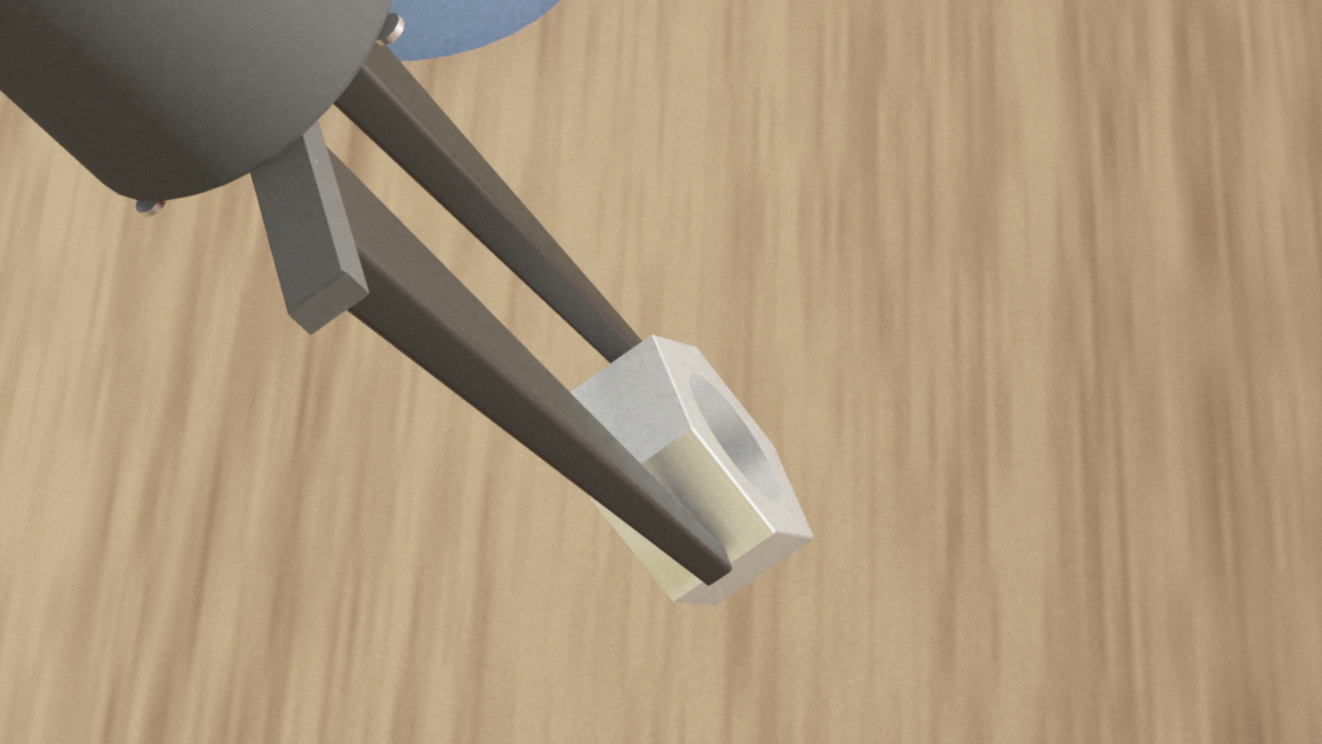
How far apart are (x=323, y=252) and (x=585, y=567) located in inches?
14.99

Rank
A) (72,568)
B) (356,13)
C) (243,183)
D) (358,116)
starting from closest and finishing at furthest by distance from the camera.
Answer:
(356,13)
(358,116)
(72,568)
(243,183)

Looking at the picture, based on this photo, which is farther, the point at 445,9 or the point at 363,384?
the point at 445,9

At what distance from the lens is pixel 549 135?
1071 mm

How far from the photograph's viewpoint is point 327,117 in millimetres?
1076

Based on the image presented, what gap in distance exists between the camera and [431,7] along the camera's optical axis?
1.079 meters

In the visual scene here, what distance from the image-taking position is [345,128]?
107.3 cm

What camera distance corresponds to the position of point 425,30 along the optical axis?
3.556 ft

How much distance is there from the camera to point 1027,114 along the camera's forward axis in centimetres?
107.4

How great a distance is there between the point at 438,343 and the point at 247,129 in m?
0.043

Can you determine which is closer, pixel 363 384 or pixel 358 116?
pixel 358 116

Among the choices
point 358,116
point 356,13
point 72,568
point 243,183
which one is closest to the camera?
point 356,13

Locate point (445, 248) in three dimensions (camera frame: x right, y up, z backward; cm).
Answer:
(-5.2, 3.0, -104.3)

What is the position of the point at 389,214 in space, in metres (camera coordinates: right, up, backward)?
(-0.039, 0.023, -0.630)

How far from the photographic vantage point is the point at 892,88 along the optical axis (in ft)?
3.548

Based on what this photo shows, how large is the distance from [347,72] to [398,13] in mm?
469

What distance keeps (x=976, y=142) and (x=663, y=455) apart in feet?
1.289

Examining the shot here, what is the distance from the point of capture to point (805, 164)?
1.062m

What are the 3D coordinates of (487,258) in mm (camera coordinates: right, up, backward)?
(-42, 27, -1041)

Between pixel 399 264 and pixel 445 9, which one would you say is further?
pixel 445 9

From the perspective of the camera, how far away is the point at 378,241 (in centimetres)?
61.6

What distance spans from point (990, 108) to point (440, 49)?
0.139m

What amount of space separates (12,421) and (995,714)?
24.0 centimetres
